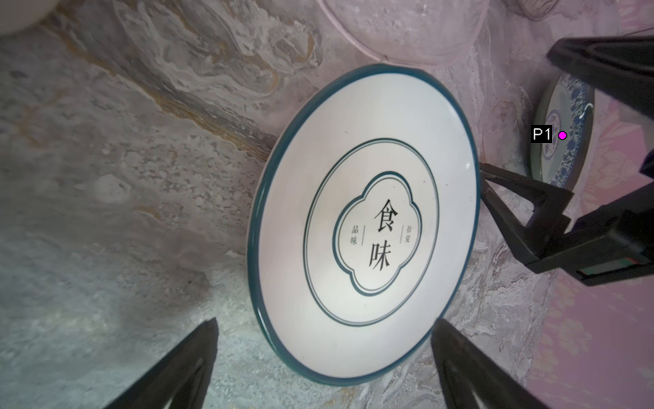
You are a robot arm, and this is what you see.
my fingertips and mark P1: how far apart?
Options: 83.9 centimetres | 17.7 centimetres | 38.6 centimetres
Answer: 38.6 centimetres
